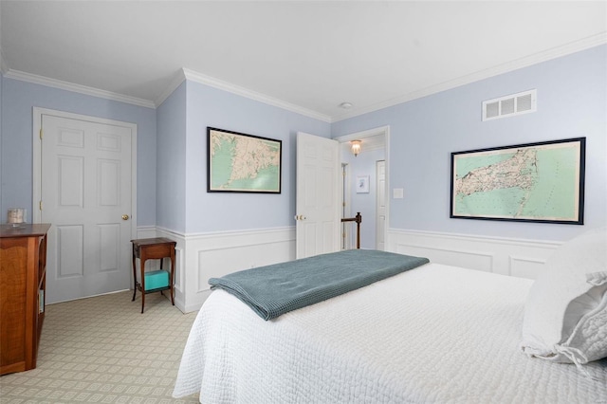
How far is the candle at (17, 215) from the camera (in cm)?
268.6
